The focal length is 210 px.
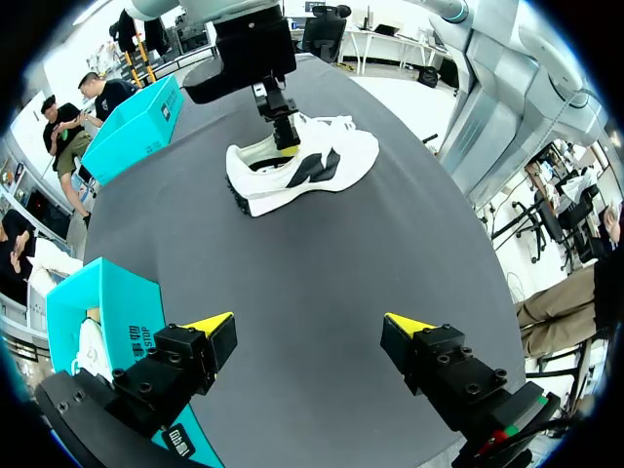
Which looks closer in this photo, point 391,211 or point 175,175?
point 391,211

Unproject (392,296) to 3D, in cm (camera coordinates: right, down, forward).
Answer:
(12.5, 8.8, 28.9)

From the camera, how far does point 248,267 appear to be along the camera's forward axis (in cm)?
30.6

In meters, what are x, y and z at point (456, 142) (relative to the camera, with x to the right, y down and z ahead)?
(0.532, -0.349, 0.547)

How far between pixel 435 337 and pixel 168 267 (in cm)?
38.4

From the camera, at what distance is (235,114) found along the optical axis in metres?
0.484

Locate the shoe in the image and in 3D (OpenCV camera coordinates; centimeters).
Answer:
(303, 165), at (-1.0, -11.0, 29.5)

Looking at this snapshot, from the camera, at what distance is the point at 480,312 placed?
0.269 meters

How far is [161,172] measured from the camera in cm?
39.7

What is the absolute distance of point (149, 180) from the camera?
0.386 m

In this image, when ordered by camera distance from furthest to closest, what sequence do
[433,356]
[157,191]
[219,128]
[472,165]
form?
[472,165]
[219,128]
[157,191]
[433,356]

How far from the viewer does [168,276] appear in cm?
29.4

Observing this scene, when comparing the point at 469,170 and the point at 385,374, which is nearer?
the point at 385,374

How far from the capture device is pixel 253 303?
283 millimetres

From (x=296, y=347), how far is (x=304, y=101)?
607 millimetres

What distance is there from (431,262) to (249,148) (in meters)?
0.359

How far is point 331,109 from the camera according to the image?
0.488 m

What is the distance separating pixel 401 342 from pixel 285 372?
0.222 metres
